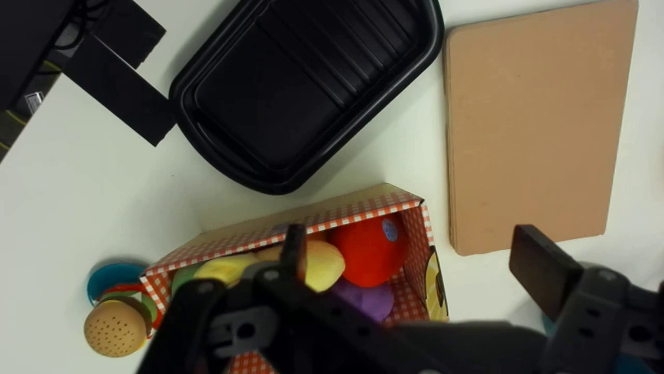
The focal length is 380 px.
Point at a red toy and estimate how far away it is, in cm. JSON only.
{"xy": [370, 240], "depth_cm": 35.6}
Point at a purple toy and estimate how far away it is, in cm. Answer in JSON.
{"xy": [372, 299], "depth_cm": 39.8}
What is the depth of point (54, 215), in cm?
42.4
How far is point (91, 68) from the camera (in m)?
0.36
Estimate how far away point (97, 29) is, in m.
0.35
